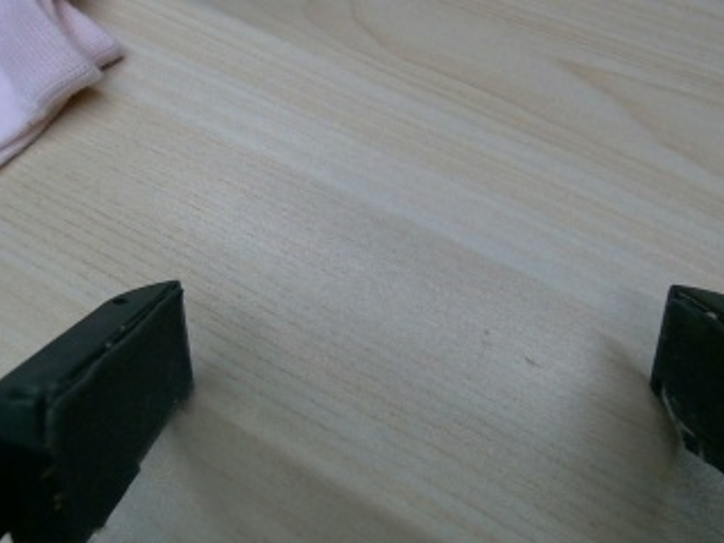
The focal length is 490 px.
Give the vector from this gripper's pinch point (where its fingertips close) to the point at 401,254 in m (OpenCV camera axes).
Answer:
(-0.003, -0.010, 0.000)

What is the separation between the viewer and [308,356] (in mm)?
102

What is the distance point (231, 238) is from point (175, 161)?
2.9 cm

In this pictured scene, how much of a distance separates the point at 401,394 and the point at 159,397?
0.148ft

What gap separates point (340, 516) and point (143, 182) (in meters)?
0.090

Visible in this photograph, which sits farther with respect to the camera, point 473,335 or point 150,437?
point 473,335

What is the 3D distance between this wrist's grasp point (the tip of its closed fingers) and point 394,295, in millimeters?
7

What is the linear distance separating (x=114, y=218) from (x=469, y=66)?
104 millimetres

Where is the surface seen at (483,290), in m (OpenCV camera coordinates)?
(0.027, 0.004, 0.108)

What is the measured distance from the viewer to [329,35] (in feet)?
0.480

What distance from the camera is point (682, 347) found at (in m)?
0.078

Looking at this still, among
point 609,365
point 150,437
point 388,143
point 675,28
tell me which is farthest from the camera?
point 675,28

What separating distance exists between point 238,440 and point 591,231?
0.090 meters

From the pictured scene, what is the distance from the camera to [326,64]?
0.141 meters

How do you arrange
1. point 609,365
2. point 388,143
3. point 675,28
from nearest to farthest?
point 609,365, point 388,143, point 675,28

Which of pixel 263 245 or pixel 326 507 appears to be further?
pixel 263 245

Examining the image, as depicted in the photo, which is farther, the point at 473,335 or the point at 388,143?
the point at 388,143

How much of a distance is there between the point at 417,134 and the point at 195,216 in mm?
60

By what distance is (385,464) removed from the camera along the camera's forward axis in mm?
92

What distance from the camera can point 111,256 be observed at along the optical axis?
11.4 centimetres

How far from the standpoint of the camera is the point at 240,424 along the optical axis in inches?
3.77

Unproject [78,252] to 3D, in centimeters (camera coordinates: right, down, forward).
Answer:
(-6.5, -0.4, 11.4)

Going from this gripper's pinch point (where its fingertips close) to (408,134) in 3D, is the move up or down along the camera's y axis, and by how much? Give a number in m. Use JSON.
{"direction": "up", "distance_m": 0.042}

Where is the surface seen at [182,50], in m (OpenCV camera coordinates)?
(-0.052, -0.064, 0.144)

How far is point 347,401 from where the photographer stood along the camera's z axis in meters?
0.097

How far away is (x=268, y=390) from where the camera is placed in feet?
0.324

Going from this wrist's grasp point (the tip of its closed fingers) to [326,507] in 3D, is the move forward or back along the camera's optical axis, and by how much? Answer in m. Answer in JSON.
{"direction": "back", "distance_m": 0.023}
